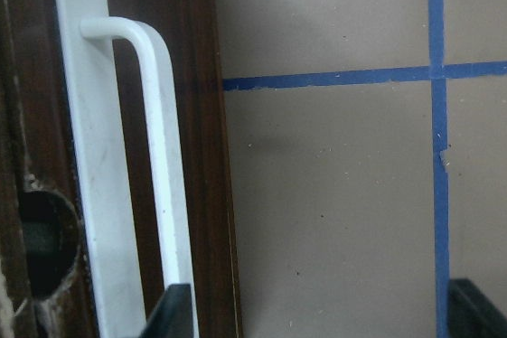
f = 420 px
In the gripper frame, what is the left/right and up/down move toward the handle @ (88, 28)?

Left 8.8 cm and up 9.9 cm

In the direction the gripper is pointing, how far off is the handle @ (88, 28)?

Approx. 1.0 cm

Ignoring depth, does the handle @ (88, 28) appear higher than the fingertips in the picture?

Yes

